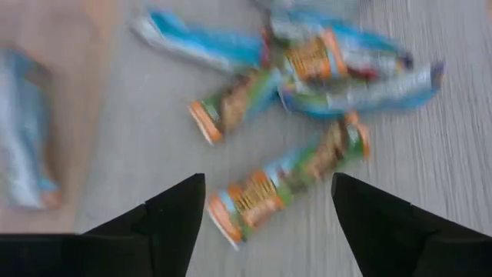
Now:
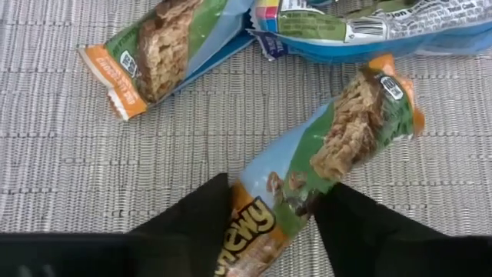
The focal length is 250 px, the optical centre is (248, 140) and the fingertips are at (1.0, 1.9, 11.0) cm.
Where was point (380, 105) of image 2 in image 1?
[345, 143]
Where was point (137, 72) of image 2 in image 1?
[217, 118]
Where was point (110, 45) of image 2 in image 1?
[203, 102]
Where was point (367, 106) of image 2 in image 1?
[336, 142]
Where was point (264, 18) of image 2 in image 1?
[286, 94]
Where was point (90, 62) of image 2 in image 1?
[193, 110]
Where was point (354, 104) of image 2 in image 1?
[330, 140]
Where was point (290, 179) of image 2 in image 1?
[291, 175]
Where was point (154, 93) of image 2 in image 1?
[226, 129]
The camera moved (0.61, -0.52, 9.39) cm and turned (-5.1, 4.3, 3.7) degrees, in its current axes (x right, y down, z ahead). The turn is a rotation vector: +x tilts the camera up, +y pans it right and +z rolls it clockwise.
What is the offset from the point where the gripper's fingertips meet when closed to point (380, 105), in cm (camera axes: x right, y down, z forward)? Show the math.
Match in image 1: (345, 143)
Lens distortion: small
With the camera's turn undone = (345, 143) rotated by (5.1, -4.3, -3.7) degrees = (324, 115)
Parallax in x = 324 − 380 = -56 px
Pixels from centre = 324 − 248 = 76 px
Depth = (focal length × move right − pixels from centre × move ahead) ÷ parallax = (250 × 0.61 − 76 × 9.39) ÷ (-56) = (152.5 − 713.64) ÷ (-56) = -561.14 ÷ (-56) = 10.0 cm
Right of the camera = (x − centre x) × depth ÷ focal length = (380 − 248) × 10.0 ÷ 250 = 5.3 cm
Down from the camera = (y − centre y) × depth ÷ focal length = (105 − 140) × 10.0 ÷ 250 = -1.4 cm
From the fingertips = (right, down, depth) − fingertips = (5.3, -1.4, 10.0) − (1.0, 1.9, 11.0) = (4.3, -3.3, -1.0) cm
Between the fingers? no
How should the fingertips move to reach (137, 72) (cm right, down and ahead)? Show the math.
Match in image 1: (217, 118)
Lens distortion: small
With the camera's turn undone = (217, 118) rotated by (5.1, -4.3, -3.7) degrees = (195, 98)
Parallax in x = 195 − 137 = 58 px
Pixels from centre = 195 − 248 = -53 px
Depth = (focal length × move right − pixels from centre × move ahead) ÷ parallax = (250 × 0.61 − (-53) × 9.39) ÷ 58 = (152.5 − (-497.67)) ÷ 58 = 650.17 ÷ 58 = 11.2 cm
Right of the camera = (x − centre x) × depth ÷ focal length = (137 − 248) × 11.2 ÷ 250 = -5.0 cm
Down from the camera = (y − centre y) × depth ÷ focal length = (72 − 140) × 11.2 ÷ 250 = -3.0 cm
From the fingertips = (right, down, depth) − fingertips = (-5.0, -3.0, 11.2) − (1.0, 1.9, 11.0) = (-6.0, -4.9, 0.2) cm
Between the fingers? no
